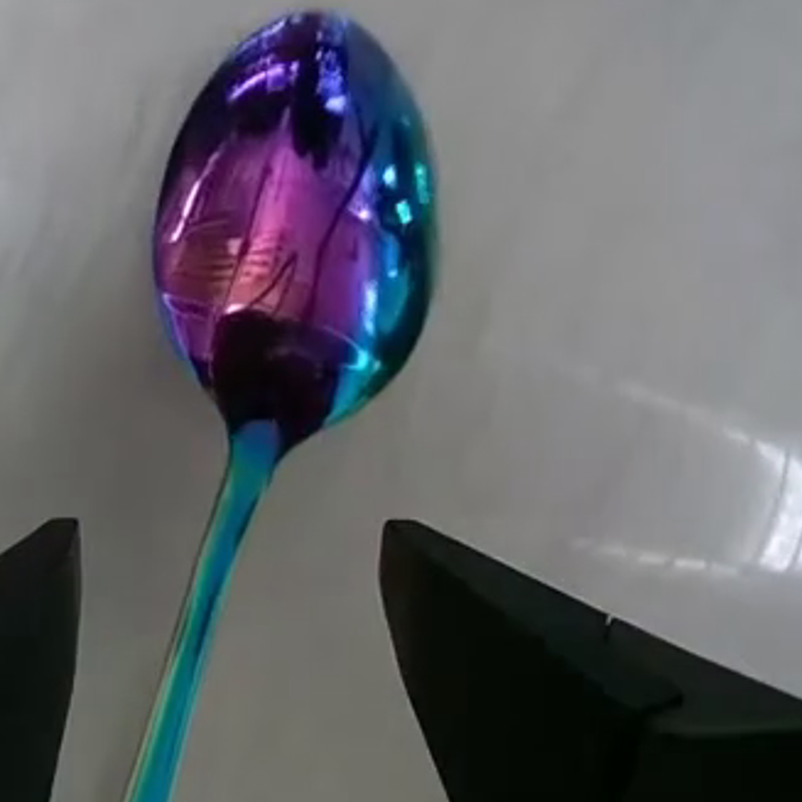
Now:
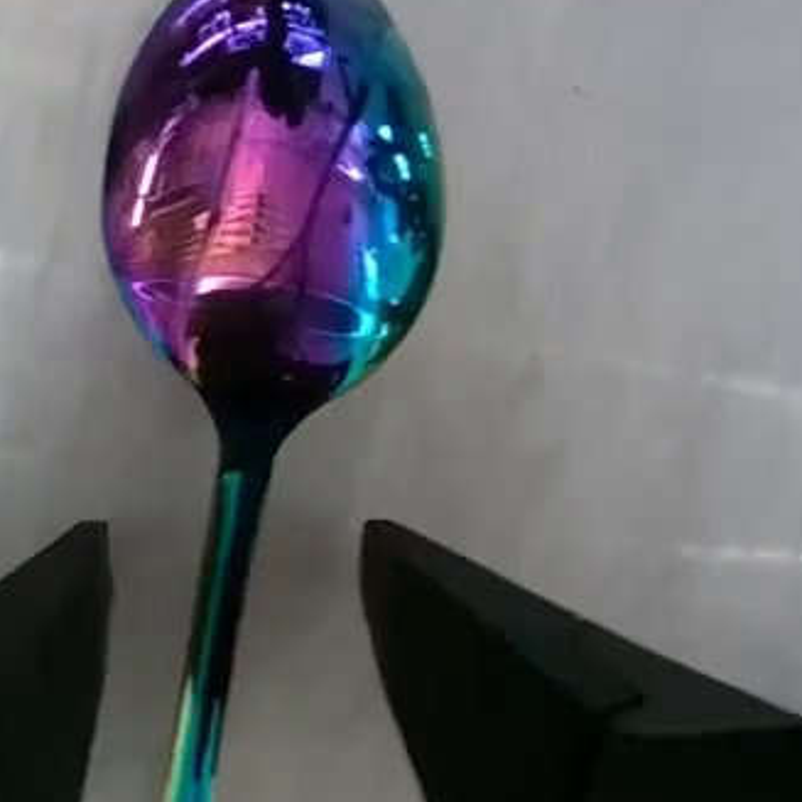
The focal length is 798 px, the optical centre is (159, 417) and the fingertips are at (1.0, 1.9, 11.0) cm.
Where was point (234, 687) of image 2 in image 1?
[206, 674]
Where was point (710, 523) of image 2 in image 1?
[614, 526]
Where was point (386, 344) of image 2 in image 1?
[378, 379]
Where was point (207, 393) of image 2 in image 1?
[222, 407]
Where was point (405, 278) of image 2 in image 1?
[398, 307]
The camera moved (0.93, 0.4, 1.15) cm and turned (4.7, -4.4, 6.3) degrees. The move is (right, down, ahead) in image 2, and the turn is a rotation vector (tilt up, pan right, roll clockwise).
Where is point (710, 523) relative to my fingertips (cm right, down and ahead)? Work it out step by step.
In image 1: (614, 526)
Lens distortion: small, but the point shifts too little to triangulate reliably
Depth by eye ≈ 11.5 cm
Right of the camera = (x − centre x) × depth ÷ focal length = (710 − 159) × 11.5 ÷ 798 = 7.9 cm
Down from the camera = (y − centre y) × depth ÷ focal length = (523 − 417) × 11.5 ÷ 798 = 1.5 cm
From the fingertips = (right, down, depth) − fingertips = (7.9, 1.5, 11.5) − (1.0, 1.9, 11.0) = (6.9, -0.4, 0.5) cm
Would closing now pinch that exact spot? no
